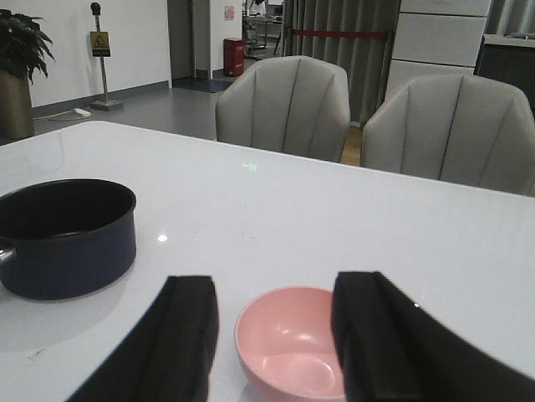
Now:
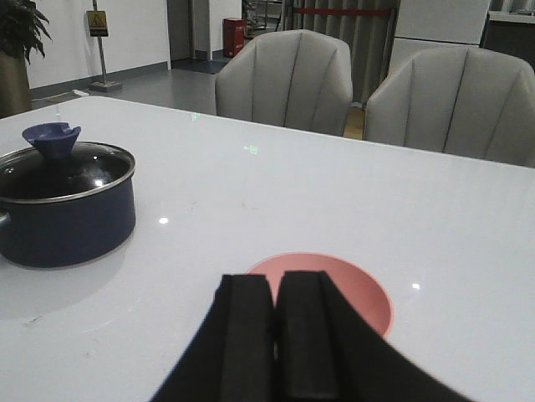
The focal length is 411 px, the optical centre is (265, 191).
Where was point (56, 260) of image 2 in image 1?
[59, 292]
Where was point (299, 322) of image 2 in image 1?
on the gripper
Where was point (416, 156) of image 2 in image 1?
[412, 183]
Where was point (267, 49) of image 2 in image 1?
[266, 75]
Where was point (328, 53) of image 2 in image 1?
[326, 79]
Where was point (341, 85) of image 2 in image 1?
[339, 111]
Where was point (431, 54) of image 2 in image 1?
[427, 81]
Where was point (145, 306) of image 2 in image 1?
hidden
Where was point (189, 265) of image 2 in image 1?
hidden
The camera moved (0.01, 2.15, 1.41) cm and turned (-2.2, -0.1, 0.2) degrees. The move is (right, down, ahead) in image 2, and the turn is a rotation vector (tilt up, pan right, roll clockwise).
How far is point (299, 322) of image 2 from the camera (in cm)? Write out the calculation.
Match in image 1: it moves with the camera, so can't triangulate
Depth ≈ 8.7 cm
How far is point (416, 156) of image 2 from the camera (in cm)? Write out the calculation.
Match in image 1: (412, 183)
Lens distortion: small
With the camera's turn undone = (412, 183) rotated by (2.2, 0.1, -0.2) degrees = (413, 167)
Disparity in y = 167 − 156 = 11 px
Pixels from centre = 167 − 191 = -24 px
Depth = (focal length × move down − pixels from centre × move ahead) ÷ disparity = (411 × 2.15 − (-24) × 1.41) ÷ 11 = (883.65 − (-33.84)) ÷ 11 = 917.49 ÷ 11 = 83.4 cm
